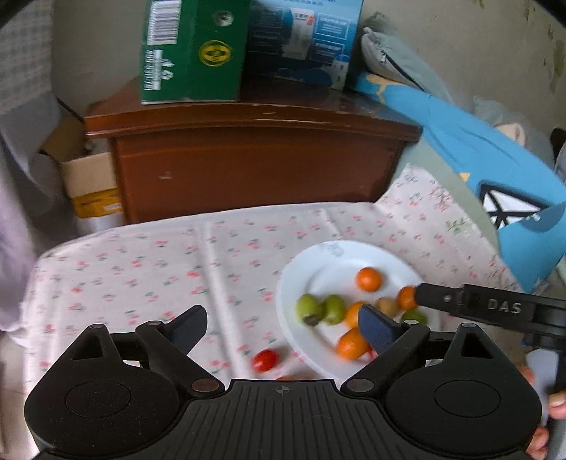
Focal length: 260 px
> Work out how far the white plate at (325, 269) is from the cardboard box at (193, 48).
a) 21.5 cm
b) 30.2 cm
b)
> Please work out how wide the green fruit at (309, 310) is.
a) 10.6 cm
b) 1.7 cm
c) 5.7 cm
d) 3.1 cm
d)
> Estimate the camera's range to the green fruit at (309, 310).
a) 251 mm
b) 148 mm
a)
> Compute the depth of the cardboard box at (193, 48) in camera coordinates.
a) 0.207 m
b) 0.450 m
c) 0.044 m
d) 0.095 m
a)
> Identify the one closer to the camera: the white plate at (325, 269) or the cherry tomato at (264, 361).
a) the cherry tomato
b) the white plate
a)
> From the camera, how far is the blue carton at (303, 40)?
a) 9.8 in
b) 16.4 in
b)
